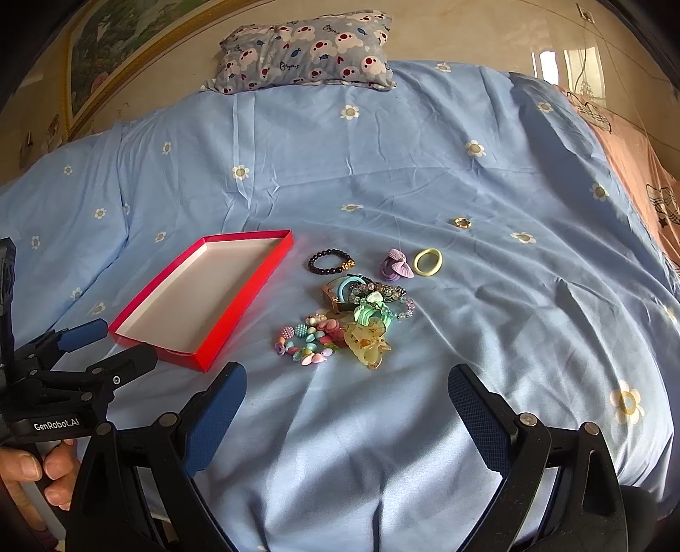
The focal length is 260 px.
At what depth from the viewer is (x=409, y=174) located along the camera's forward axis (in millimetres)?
531

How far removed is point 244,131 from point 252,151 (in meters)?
0.073

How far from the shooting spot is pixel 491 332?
8.35 inches

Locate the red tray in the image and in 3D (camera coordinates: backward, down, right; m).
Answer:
(238,297), at (-0.292, 0.007, -0.126)

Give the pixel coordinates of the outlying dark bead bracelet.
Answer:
[330,260]

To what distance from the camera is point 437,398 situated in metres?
0.170

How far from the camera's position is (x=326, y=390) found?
19.2 centimetres

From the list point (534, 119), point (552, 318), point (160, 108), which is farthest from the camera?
point (160, 108)

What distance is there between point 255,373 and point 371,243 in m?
0.248

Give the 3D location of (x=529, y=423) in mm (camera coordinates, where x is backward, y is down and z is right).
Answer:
(-61, 42, 59)

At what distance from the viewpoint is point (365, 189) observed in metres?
0.545

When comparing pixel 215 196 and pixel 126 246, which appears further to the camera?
pixel 126 246

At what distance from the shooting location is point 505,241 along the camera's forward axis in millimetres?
340

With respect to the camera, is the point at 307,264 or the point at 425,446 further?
the point at 307,264

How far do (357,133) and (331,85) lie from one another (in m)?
0.178

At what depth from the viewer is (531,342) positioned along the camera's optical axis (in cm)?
18.8

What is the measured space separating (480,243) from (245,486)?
0.376 metres

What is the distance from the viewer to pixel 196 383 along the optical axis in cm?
22.0

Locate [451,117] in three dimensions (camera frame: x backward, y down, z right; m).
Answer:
(-0.498, -0.425, 0.258)
